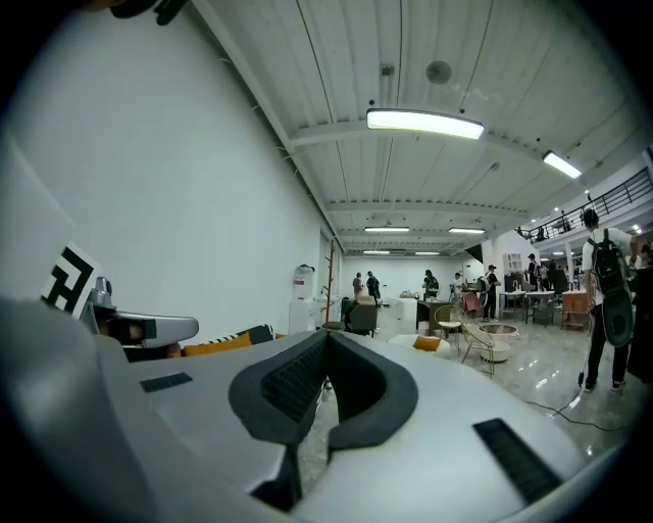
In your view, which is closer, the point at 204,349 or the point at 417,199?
the point at 204,349

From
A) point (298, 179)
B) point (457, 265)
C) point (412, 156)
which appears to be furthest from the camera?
point (457, 265)

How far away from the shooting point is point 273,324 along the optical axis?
1.626m

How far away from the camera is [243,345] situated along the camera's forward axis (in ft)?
3.117

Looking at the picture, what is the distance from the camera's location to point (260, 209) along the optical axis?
148.5 centimetres

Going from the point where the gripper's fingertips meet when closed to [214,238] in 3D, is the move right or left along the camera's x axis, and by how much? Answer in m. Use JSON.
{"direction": "left", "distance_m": 0.798}

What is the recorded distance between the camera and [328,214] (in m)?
3.629

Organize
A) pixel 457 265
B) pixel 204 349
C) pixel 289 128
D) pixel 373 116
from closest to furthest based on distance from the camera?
1. pixel 204 349
2. pixel 373 116
3. pixel 289 128
4. pixel 457 265

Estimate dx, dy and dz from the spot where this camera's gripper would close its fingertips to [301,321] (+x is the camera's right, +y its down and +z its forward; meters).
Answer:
(-0.341, 0.810, 1.841)

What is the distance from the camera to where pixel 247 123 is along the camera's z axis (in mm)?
1143

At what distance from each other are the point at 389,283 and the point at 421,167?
407.4cm

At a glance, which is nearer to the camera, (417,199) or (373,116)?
(373,116)

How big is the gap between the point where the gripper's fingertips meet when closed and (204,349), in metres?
1.069

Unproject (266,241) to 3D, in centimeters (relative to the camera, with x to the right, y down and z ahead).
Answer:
(-65.6, -16.1, 159.5)

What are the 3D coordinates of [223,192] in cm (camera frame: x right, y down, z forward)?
(-80.5, -49.6, 101.7)

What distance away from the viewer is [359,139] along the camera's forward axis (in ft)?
5.664

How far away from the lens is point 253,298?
1.344 meters

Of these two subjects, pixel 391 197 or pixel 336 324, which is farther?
pixel 391 197

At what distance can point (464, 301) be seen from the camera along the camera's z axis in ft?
13.156

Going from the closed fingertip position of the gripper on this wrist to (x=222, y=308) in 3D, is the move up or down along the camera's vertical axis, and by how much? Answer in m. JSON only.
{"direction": "down", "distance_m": 0.339}

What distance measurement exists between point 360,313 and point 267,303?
133.8 centimetres

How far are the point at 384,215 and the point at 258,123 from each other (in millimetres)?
3400

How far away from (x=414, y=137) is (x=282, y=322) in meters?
2.713

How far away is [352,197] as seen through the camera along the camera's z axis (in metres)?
3.209

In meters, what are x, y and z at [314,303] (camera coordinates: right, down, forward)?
(-0.189, 0.696, 2.201)

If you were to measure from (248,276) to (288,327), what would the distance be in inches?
40.31

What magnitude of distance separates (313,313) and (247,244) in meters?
1.357
